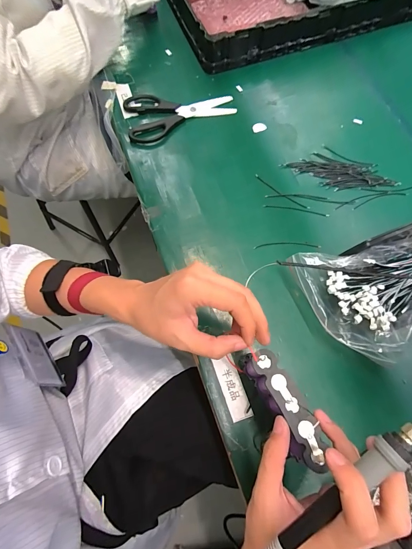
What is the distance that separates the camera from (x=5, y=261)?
0.361 meters

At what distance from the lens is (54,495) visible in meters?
0.304

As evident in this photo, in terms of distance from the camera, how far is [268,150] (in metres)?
0.486

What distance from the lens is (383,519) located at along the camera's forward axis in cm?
20.2

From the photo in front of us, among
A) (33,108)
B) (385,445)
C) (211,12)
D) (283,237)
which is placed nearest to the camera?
(385,445)

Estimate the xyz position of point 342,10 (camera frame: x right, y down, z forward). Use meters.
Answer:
(0.252, -0.486, 0.534)

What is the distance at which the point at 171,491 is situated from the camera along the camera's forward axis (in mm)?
431

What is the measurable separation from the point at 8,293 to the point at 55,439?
0.180m

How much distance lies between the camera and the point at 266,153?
482 millimetres

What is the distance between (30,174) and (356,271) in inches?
29.11

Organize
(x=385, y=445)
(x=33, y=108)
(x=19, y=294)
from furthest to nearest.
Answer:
(x=33, y=108) → (x=19, y=294) → (x=385, y=445)

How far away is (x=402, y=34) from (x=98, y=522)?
3.380 feet

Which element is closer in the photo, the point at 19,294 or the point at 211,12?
the point at 19,294

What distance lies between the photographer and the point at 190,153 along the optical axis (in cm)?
47.9

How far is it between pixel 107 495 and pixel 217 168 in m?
0.516

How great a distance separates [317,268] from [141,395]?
11.97 inches

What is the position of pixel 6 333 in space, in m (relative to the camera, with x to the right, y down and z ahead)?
(-0.253, 0.076, 0.371)

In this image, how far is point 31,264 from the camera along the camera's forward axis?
0.366 meters

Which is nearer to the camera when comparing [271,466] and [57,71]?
[271,466]

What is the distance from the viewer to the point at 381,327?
32.1 cm

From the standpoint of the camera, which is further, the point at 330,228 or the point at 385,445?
the point at 330,228

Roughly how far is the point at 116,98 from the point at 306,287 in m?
0.469

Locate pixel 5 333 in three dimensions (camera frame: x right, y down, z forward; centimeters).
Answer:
(-25.3, 7.5, 36.9)
